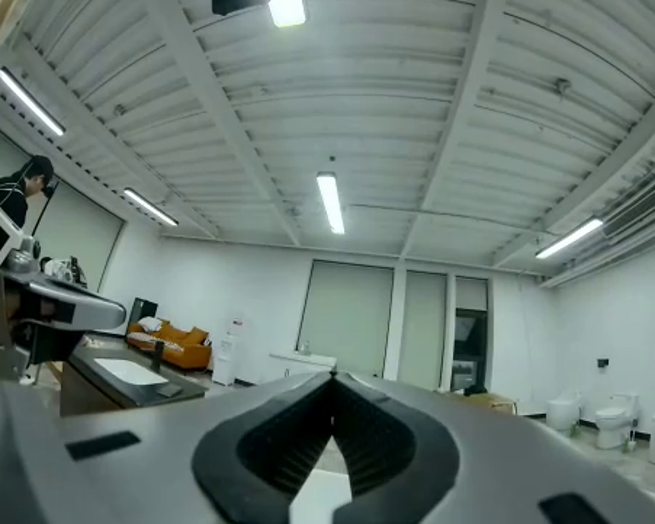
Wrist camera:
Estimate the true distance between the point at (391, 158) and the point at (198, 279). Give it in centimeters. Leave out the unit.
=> 427.3
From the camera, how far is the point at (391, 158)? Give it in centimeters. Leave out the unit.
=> 197.2
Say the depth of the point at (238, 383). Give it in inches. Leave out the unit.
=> 134.4
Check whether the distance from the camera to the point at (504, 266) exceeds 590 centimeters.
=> No.
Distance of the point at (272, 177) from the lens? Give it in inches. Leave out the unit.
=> 99.7
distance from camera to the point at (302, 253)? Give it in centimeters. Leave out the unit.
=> 415.0
